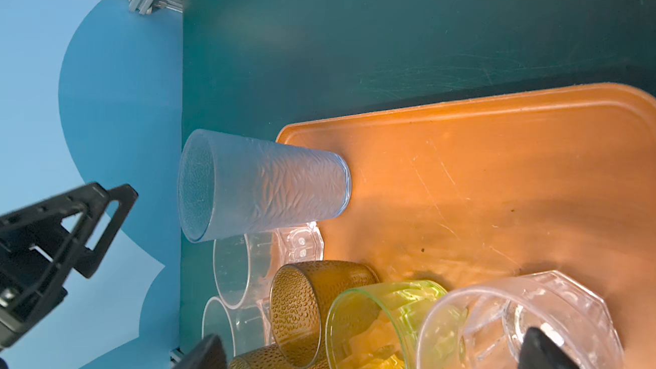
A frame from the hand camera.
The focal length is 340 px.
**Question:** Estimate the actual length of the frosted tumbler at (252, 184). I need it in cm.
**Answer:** 15.3 centimeters

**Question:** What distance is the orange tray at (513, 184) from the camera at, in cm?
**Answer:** 23.0 centimeters

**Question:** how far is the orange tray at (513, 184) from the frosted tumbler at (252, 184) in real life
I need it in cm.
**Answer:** 18.9 centimeters

